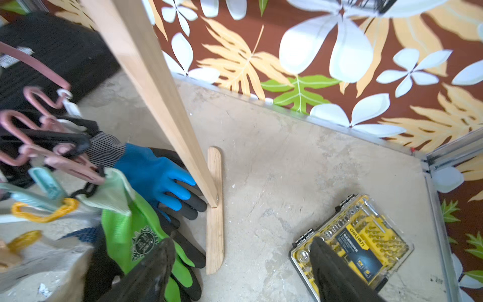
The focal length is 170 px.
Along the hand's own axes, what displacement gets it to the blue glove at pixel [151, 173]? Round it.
Go 16 centimetres left, 8 centimetres down and 19 centimetres forward.
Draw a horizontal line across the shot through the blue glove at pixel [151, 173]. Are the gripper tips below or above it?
In the shot, the gripper tips are below the blue glove at pixel [151, 173].
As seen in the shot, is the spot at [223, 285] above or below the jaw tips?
In the shot, the spot at [223, 285] is below the jaw tips.
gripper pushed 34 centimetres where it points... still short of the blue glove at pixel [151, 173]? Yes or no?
No.
